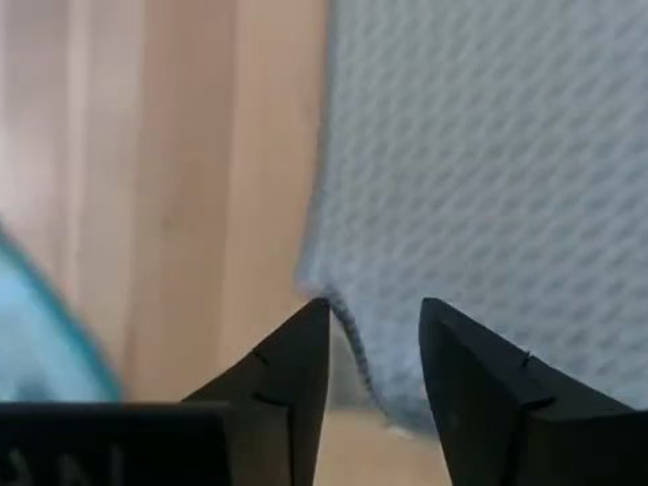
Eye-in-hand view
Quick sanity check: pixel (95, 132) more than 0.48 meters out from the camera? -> no
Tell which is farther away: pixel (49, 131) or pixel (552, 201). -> pixel (49, 131)
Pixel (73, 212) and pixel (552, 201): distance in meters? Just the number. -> 0.20
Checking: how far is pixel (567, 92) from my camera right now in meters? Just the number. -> 0.11
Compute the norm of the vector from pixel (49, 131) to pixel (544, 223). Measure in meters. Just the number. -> 0.22
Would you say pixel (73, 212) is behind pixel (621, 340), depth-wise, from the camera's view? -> yes
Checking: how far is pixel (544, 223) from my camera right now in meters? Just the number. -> 0.12
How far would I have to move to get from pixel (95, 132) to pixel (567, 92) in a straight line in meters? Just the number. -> 0.18
